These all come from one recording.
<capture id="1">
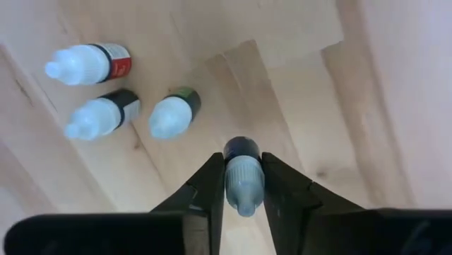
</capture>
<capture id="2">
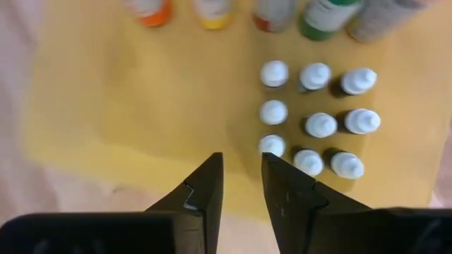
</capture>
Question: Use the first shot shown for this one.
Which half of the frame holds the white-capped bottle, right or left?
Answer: left

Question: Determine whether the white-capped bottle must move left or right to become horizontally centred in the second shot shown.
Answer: left

